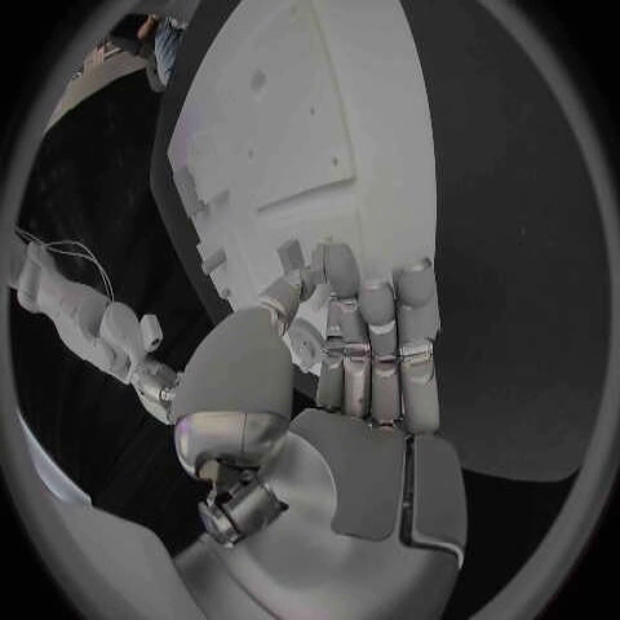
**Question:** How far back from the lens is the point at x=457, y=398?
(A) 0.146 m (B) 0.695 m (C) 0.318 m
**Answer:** (A) 0.146 m

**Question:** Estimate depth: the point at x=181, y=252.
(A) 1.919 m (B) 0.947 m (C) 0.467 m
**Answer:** (C) 0.467 m

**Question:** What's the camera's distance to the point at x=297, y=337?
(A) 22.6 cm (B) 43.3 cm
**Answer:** (A) 22.6 cm

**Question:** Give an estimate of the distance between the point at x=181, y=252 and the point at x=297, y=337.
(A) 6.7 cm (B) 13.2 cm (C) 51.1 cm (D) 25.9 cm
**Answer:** (C) 51.1 cm

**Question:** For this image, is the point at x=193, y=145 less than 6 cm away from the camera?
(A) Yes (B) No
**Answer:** (B) No

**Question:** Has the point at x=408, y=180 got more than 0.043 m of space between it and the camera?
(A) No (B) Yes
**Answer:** (B) Yes

